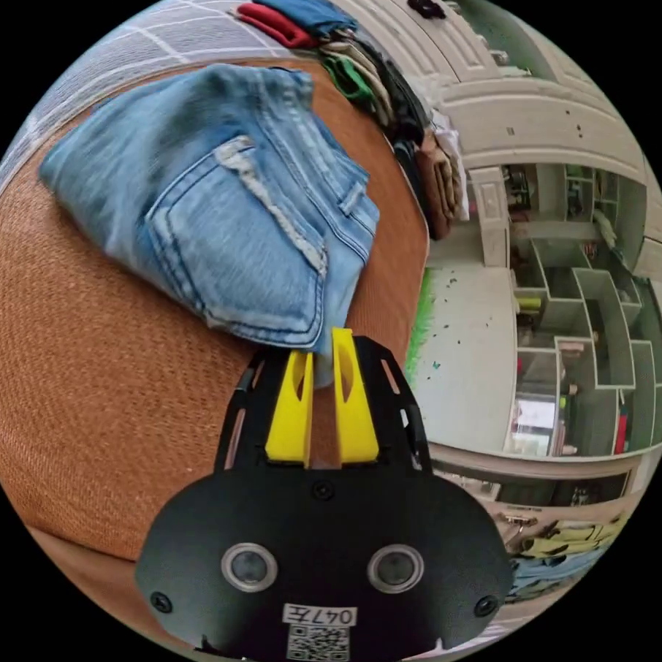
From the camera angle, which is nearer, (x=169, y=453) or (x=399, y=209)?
(x=169, y=453)

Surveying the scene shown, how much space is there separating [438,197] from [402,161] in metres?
0.180

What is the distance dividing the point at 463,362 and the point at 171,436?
170.5cm

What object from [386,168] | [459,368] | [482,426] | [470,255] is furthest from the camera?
[470,255]

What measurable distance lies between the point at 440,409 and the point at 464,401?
186mm

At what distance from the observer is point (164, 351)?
0.431ft

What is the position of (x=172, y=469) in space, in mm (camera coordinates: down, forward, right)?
(127, 127, -143)

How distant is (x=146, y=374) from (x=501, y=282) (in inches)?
86.91

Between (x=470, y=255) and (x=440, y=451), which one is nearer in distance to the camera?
(x=440, y=451)

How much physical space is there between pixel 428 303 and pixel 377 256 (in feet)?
5.423

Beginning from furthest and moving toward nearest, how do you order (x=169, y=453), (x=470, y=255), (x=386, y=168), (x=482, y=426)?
(x=470, y=255), (x=482, y=426), (x=386, y=168), (x=169, y=453)

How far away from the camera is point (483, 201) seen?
1.041m

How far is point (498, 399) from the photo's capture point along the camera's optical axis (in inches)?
42.83

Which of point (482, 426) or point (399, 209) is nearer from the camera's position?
point (399, 209)

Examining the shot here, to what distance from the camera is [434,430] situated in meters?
1.267

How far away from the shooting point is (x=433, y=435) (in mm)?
1251

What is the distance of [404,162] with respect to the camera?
0.523 metres

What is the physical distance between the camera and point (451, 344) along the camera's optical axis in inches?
59.56

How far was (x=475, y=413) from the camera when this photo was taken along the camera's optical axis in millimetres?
1148

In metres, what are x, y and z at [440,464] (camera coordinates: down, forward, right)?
(1.029, 1.268, 0.854)

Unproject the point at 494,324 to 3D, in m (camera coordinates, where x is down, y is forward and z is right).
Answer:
(-0.056, 1.355, 1.317)

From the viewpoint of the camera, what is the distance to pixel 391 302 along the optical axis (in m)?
0.474

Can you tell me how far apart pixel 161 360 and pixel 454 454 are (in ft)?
5.914
